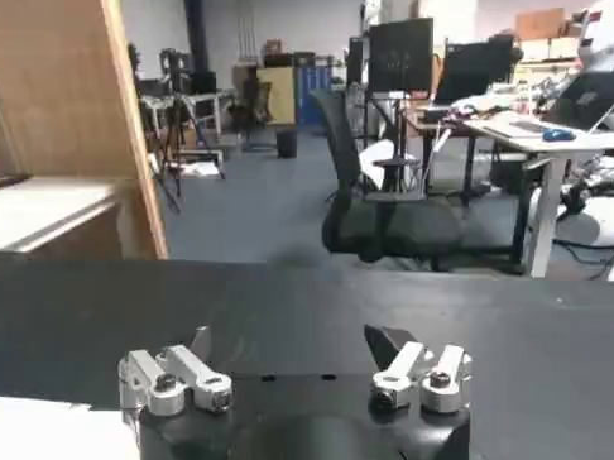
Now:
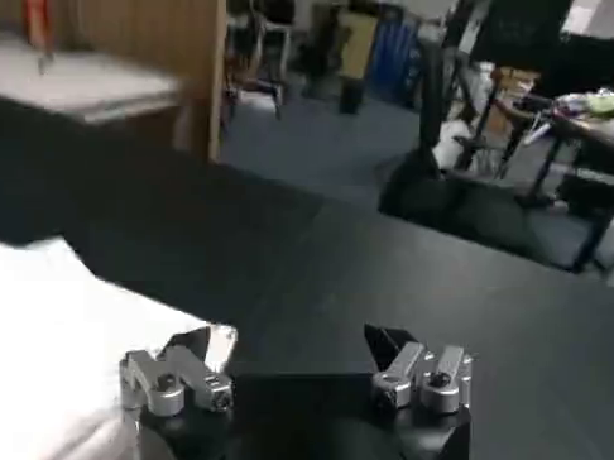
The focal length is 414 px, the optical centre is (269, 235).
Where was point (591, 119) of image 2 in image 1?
[481, 117]
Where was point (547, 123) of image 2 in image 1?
[448, 129]
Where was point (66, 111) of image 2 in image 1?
[12, 246]
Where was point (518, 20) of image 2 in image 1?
[396, 51]
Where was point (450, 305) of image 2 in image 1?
[331, 329]
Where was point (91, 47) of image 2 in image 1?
[28, 176]
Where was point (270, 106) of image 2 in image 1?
[214, 170]
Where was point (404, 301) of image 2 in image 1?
[295, 337]
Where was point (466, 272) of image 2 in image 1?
[348, 298]
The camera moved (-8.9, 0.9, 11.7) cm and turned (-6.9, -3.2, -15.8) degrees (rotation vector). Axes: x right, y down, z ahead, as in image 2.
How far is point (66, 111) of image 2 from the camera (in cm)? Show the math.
Match in image 1: (12, 246)
Lens distortion: small
With the camera's turn undone = (12, 246) rotated by (6.9, 3.2, 15.8) degrees = (53, 131)
Shift in y = 131 − 111 = 20 px
Pixels from centre = 131 − 235 = -104 px
Depth = (focal length × move down − pixels from centre × move ahead) / shift = (414 × 0.9 − (-104) × 11.7) / 20 = (372.6 − (-1216.8)) / 20 = 1589.4 / 20 = 79.5 cm
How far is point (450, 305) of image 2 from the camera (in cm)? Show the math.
Match in image 1: (331, 329)
Lens distortion: small
With the camera's turn undone = (331, 329) rotated by (6.9, 3.2, 15.8) degrees = (332, 295)
Shift in x = 332 − 450 = -118 px
Pixels from centre = 332 − 269 = 63 px
Depth = (focal length × move right − pixels from centre × move ahead) / shift = (414 × (-8.9) − 63 × 11.7) / (-118) = (-3684.6 − 737.1) / (-118) = -4421.7 / (-118) = 37.5 cm
